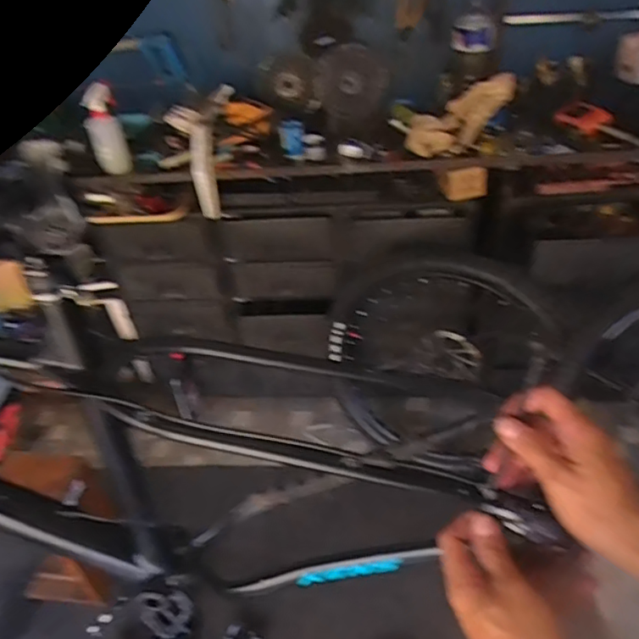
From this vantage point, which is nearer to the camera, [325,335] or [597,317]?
[597,317]

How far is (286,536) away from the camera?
1799 millimetres

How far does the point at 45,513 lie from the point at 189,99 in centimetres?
136.1

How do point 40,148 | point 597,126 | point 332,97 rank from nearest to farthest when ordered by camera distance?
point 40,148, point 597,126, point 332,97

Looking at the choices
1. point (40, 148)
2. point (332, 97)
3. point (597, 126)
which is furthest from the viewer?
point (332, 97)

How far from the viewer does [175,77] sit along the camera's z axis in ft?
5.482

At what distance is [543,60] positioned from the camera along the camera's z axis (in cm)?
149.0

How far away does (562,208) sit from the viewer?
1501 millimetres

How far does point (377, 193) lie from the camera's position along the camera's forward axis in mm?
1521

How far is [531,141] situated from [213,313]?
1.025 metres

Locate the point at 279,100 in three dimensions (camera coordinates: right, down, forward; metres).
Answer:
(-0.117, -0.639, 1.659)

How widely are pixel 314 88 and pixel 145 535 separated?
1324 mm

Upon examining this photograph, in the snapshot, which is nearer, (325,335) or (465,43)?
(465,43)

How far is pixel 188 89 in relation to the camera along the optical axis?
1.690 metres

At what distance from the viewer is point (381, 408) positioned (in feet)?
5.724

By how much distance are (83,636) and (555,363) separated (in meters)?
1.433

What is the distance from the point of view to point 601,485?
418 mm

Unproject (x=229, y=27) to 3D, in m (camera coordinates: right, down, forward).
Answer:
(-0.247, -0.799, 1.556)

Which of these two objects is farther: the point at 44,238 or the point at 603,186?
the point at 603,186

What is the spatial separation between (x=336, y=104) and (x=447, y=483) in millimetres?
1371

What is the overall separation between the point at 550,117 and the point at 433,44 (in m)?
0.369

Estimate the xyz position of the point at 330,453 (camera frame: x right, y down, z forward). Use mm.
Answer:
(9, 120, 507)

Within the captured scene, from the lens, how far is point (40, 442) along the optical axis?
1.691m
